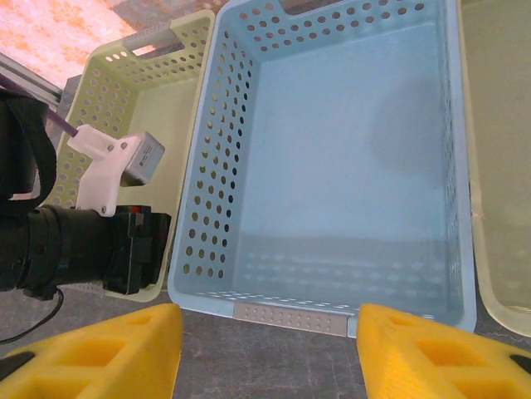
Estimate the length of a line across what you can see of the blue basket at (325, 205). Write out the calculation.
Physical size ≈ 20.7 cm
Edges: (187, 168), (466, 168)
Size in the image = 466 − 187 = 279 px
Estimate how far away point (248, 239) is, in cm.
32.9
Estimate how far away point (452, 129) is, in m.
0.199
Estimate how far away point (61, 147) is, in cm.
38.7
